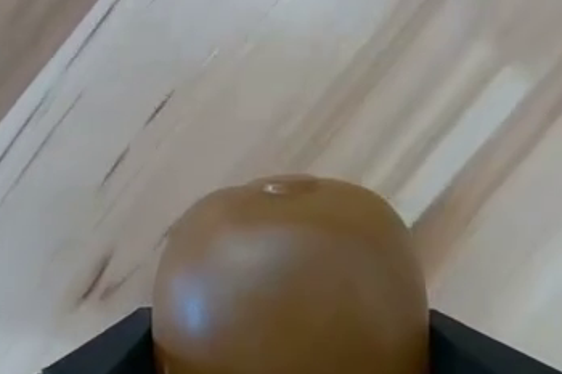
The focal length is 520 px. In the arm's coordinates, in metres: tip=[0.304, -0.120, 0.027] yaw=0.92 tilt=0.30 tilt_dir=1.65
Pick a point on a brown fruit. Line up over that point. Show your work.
Brown fruit: pixel (289, 349)
Going straight down, the gripper lands at: (284, 339)
Gap right in the image: about -0.009 m
Gap up in the image: about 0.008 m
Image right, in the arm's axes = (cos(yaw), sin(yaw)) = (cos(0.92), sin(0.92)) = (0.606, 0.796)
Image up, in the arm's axes = (-sin(yaw), cos(yaw)) = (-0.796, 0.606)
Move = gap right * image right + gap up * image up = -0.009 * (0.606, 0.796) + 0.008 * (-0.796, 0.606) = (-0.012, -0.002) m
Target = tip + move = (0.304, -0.120) + (-0.012, -0.002) = (0.292, -0.122) m
Distance to move = sqrt((-0.012)^2 + (-0.002)^2) = 0.012 m
Lined up to begin with (within 0.02 m)? 0.012 < 0.02, so yes
